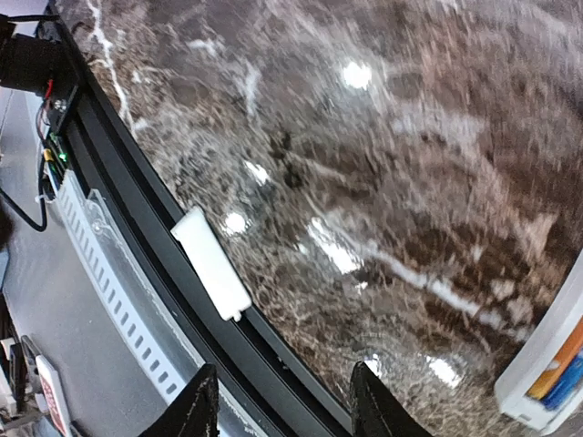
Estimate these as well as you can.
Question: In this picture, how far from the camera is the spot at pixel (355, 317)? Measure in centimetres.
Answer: Depth: 13.6 centimetres.

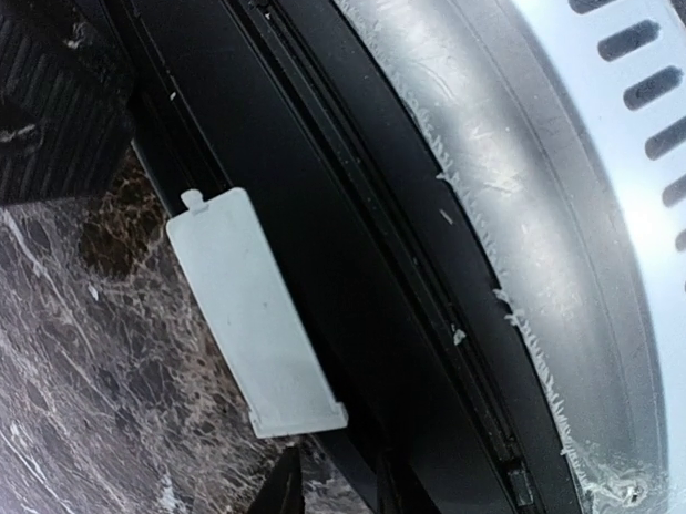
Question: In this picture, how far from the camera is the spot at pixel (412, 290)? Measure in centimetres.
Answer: Depth: 7.9 centimetres.

